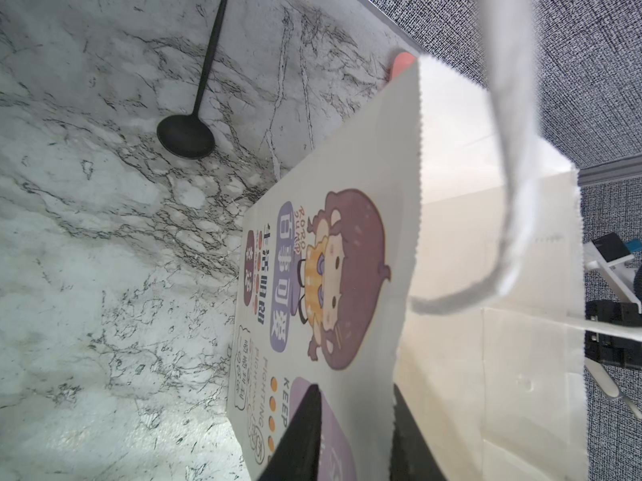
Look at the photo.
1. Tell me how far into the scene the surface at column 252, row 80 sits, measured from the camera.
331 mm
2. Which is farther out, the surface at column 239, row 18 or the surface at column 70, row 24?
the surface at column 239, row 18
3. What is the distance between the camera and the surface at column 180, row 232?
292 mm
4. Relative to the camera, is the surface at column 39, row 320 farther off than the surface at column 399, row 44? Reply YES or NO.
NO
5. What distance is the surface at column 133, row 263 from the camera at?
275 mm
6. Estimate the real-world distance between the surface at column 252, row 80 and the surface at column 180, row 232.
185 mm
